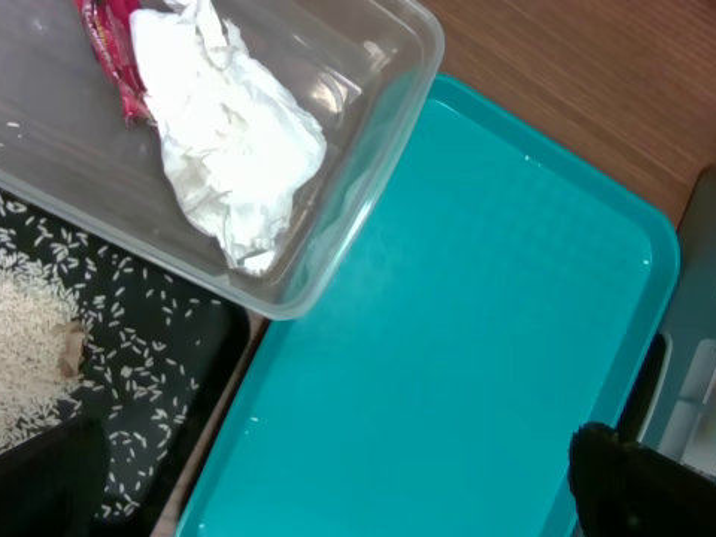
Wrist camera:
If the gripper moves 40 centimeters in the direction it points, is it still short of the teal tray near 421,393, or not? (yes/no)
no
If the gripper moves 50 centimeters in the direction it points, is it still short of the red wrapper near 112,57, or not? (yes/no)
no
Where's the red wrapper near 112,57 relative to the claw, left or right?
left
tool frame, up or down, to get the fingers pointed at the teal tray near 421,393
down
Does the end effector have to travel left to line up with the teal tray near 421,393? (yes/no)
no
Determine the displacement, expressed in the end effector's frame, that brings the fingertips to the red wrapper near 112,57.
13.2 centimeters left, then 6.0 centimeters up, then 23.0 centimeters forward
